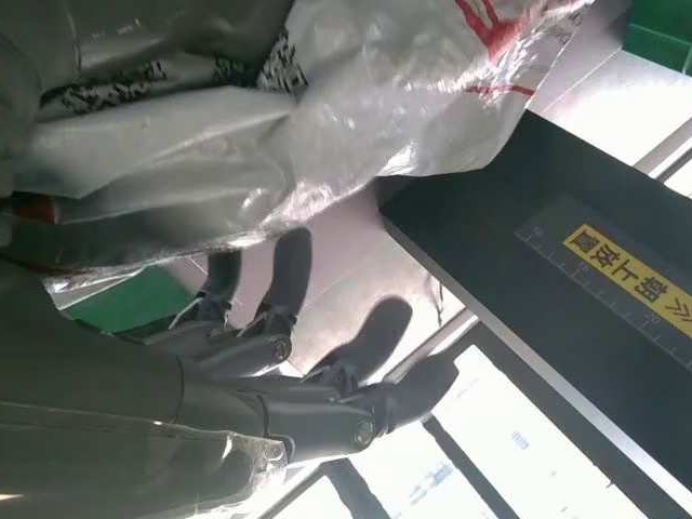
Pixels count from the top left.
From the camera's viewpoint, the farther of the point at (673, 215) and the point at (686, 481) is the point at (673, 215).
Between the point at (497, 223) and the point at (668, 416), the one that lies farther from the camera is the point at (497, 223).
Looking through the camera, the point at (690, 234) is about 29.4 cm away.
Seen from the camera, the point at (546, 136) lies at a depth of 35.7 cm.
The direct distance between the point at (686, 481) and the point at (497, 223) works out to 18.0 cm.
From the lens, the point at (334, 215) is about 34.7 cm away.
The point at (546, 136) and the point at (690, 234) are 11.7 cm apart.
